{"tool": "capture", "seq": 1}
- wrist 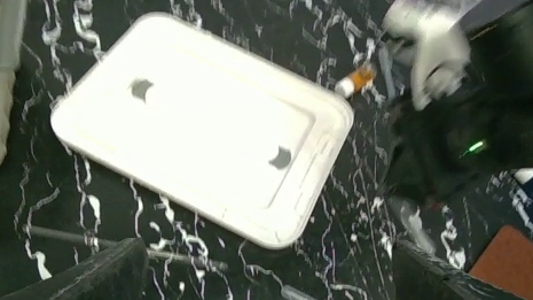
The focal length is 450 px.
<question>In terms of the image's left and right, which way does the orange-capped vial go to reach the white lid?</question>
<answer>Left</answer>
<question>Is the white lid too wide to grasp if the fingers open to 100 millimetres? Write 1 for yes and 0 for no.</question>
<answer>1</answer>
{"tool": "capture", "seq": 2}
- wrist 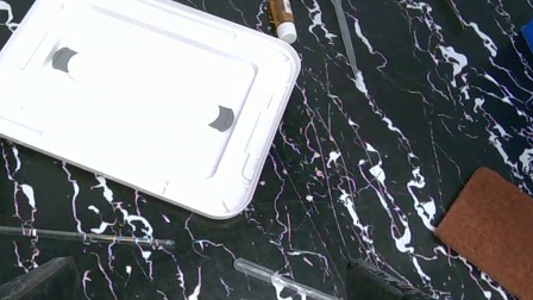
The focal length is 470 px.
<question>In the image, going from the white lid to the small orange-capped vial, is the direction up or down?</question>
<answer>Up</answer>
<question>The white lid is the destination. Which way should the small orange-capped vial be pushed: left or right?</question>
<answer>Left</answer>
